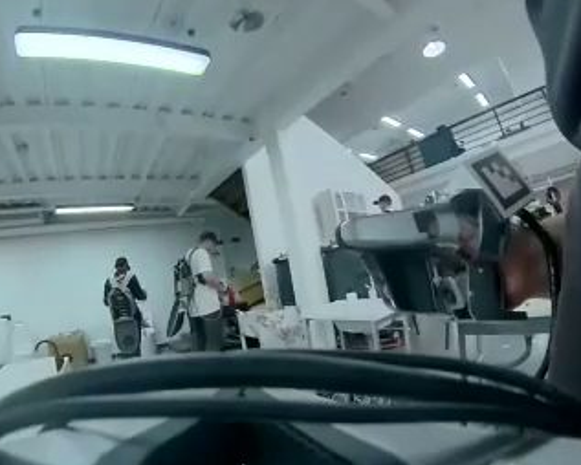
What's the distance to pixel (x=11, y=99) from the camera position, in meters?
1.37 m.
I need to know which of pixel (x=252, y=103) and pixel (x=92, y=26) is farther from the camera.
Pixel (x=252, y=103).
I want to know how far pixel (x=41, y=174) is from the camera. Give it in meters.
2.50 m.
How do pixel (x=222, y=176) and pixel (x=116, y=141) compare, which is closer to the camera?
Pixel (x=116, y=141).
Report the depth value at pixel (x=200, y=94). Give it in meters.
2.25 m.
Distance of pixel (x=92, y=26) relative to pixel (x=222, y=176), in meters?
2.43 m.
